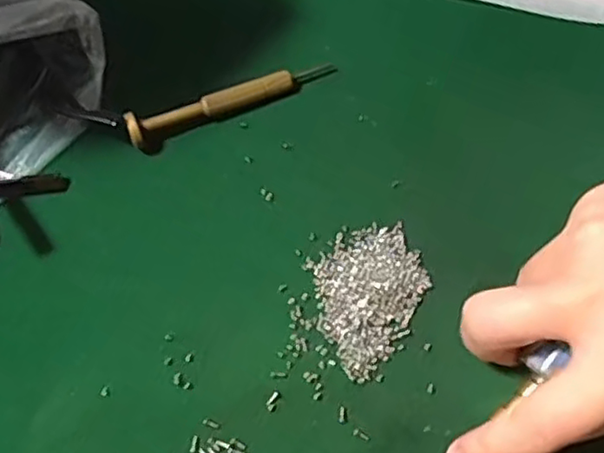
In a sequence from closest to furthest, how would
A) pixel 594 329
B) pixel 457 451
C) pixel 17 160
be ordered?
pixel 594 329
pixel 457 451
pixel 17 160

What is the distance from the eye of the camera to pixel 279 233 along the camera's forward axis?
26.4 cm

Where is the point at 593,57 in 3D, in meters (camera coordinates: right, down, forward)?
(0.134, -0.078, 0.298)

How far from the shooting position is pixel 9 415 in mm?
242

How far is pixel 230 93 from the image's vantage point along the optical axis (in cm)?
28.1

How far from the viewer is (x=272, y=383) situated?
242 mm

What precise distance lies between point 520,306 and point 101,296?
0.158 metres

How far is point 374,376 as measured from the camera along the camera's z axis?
242mm

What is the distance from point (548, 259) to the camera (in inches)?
8.67

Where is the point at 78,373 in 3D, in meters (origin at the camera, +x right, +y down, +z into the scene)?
(-0.085, 0.056, 0.246)

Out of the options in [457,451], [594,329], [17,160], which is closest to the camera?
[594,329]

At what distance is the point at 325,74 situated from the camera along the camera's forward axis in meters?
0.292

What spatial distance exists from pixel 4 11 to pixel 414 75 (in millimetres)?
177

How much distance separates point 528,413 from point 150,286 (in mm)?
146

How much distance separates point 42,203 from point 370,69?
15.4cm

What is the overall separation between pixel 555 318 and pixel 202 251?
13.5 centimetres

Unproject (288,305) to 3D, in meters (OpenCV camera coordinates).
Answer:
(-0.005, 0.031, 0.254)

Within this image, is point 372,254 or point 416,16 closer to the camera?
point 372,254

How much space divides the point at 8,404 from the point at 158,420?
0.191 ft

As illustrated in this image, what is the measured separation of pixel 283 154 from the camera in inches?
10.97

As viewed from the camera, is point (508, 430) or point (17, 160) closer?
point (508, 430)

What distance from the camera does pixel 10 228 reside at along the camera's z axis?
10.55 inches
